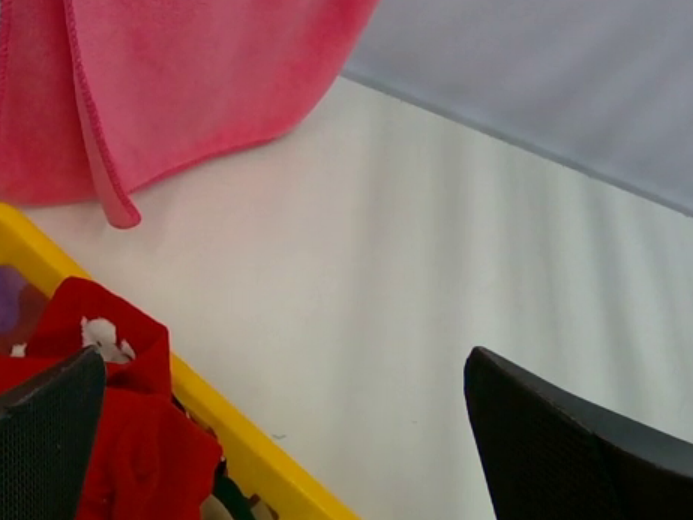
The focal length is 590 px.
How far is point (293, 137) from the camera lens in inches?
20.89

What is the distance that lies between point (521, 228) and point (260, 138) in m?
0.26

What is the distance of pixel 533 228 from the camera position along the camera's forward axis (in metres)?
0.59

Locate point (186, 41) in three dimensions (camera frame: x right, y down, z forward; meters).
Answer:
(-0.093, -0.127, 0.340)

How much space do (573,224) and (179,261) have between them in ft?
1.32

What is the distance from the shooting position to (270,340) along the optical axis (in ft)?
1.35

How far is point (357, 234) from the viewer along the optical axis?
0.50 meters

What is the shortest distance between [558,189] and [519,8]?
0.609 ft

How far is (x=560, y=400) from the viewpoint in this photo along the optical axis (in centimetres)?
10.9

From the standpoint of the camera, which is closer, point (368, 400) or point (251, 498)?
point (251, 498)

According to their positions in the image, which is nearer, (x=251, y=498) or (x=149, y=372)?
(x=149, y=372)

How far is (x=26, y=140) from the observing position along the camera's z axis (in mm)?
330

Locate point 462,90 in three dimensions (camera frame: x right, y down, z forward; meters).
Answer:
(0.119, -0.175, 0.632)

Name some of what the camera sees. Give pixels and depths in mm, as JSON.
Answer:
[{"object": "red sock", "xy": [123, 499], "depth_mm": 189}]

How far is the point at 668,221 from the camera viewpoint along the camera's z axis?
681 mm

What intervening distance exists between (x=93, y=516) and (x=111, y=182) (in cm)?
21.3

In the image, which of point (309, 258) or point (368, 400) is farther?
point (309, 258)

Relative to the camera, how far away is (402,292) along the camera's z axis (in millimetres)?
482
